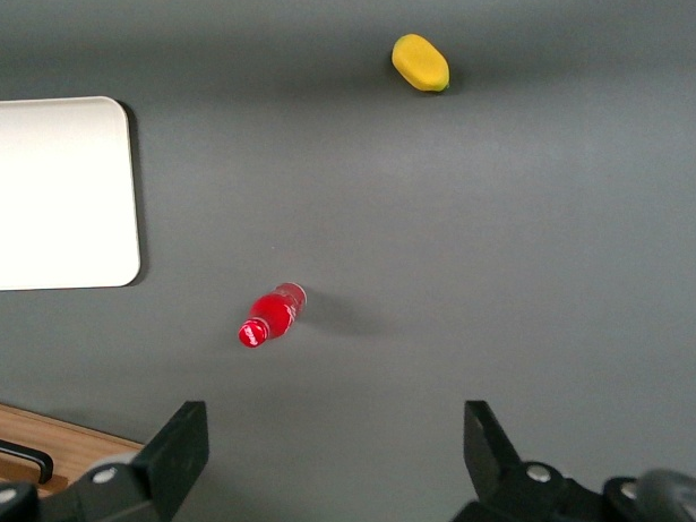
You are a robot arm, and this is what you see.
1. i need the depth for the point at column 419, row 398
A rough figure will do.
Its depth is about 64 cm.
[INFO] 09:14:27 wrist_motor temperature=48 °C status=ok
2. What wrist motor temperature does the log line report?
48 °C
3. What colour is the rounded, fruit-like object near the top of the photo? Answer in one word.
Yellow
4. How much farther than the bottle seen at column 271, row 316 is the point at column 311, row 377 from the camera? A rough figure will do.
The point at column 311, row 377 sits 15 cm further back.
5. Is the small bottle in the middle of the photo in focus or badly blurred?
In focus
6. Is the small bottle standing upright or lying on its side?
Lying on its side
